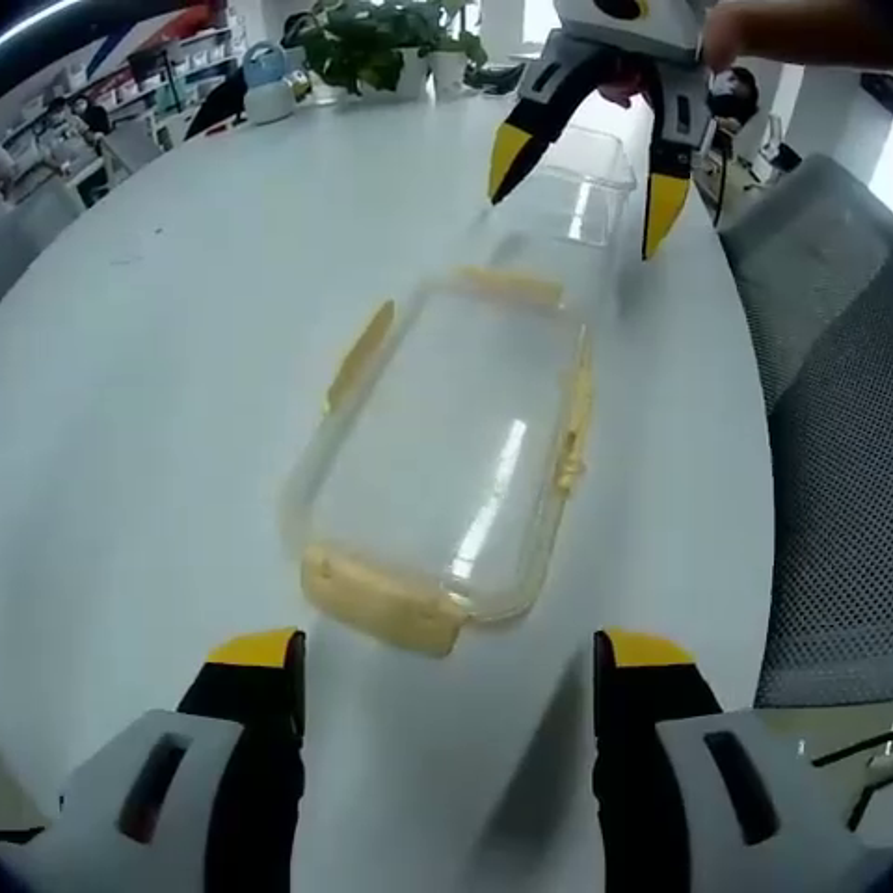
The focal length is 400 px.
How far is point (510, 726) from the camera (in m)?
0.120
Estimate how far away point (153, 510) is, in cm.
15.4
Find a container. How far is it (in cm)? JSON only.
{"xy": [432, 482], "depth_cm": 16.7}
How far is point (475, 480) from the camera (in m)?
0.168
